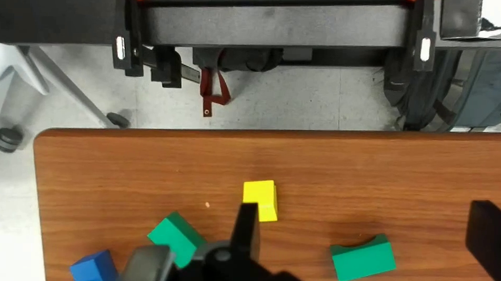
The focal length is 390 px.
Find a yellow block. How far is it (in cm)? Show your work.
Position in the image: (259, 194)
Edges: (258, 181), (260, 221)
Apparent size = sqrt((260 - 258)**2 + (221 - 181)**2) = 40 px
Real size ~ 4.0 cm
Depth = focal length * real size / apparent size = 390 * 4.0 / 40 = 39.0 cm
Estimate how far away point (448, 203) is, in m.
0.40
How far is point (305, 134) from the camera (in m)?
0.41
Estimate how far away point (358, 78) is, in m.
1.08
